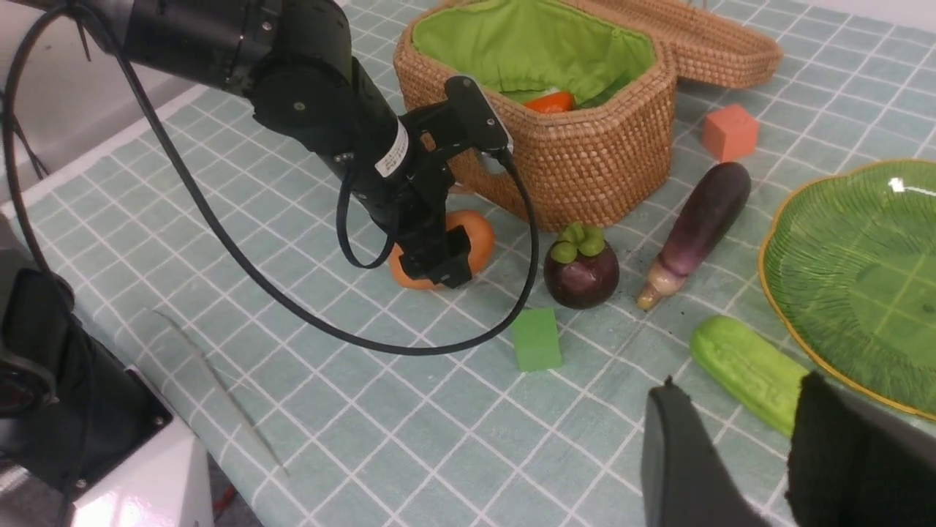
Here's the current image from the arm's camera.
A grasp on the eggplant at (716, 202) requires a jaw opening of about 3.7 centimeters.
